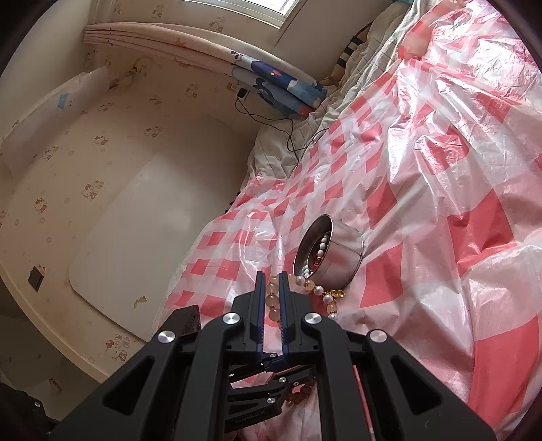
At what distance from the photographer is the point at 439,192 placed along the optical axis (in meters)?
0.14

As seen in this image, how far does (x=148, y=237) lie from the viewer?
78.4 cm

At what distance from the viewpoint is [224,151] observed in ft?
3.83

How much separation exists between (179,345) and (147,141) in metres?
1.26

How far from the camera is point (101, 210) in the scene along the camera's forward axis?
0.71 meters

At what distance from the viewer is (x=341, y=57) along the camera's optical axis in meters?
0.70

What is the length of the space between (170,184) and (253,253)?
26.28 inches

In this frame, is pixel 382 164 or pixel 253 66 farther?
pixel 253 66

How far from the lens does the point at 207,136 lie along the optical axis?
3.826 ft

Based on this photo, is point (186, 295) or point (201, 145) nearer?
point (186, 295)

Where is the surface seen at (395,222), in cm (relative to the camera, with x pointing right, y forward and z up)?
(12.8, 18.9, 0.6)

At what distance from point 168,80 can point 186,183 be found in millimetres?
884

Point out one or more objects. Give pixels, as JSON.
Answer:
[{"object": "gold charm", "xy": [337, 294]}, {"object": "black cable", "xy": [286, 129]}]

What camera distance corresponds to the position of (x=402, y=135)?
0.23m

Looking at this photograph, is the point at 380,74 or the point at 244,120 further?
the point at 244,120

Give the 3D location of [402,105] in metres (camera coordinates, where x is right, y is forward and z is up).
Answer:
(0.230, 0.265, 0.214)

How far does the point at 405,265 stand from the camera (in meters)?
0.15

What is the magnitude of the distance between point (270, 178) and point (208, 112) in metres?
0.83
